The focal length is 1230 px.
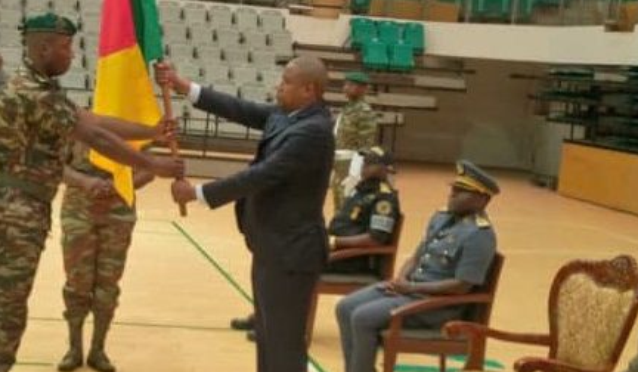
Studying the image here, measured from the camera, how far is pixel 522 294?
32.5ft

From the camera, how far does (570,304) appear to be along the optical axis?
536 cm

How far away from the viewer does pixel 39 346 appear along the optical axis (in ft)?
22.2

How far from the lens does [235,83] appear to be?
1827cm

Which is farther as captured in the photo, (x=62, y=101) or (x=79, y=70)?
(x=79, y=70)

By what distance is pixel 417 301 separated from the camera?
237 inches

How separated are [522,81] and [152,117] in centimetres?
1786

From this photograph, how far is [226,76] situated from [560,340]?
1343 cm

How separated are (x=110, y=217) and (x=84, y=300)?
0.46 m

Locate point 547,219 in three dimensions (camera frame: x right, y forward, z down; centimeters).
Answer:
(285, 1556, 42)

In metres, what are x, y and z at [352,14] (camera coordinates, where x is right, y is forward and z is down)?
(0.54, 20.38, -2.83)

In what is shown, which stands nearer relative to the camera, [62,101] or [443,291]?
[62,101]

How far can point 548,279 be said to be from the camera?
10.8 metres

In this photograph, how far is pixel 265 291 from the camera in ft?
16.9

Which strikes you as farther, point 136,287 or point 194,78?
point 194,78

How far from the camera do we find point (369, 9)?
66.6 ft

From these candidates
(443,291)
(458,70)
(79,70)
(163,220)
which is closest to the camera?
(443,291)

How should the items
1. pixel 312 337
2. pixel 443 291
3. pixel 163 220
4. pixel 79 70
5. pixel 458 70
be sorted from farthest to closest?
pixel 458 70 → pixel 79 70 → pixel 163 220 → pixel 312 337 → pixel 443 291

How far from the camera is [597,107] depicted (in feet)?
62.4

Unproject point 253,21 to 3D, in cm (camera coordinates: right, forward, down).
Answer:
(-104, 1956, -261)

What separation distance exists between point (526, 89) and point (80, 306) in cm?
1752

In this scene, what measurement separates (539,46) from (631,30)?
2665 millimetres

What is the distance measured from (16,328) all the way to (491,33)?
51.6ft
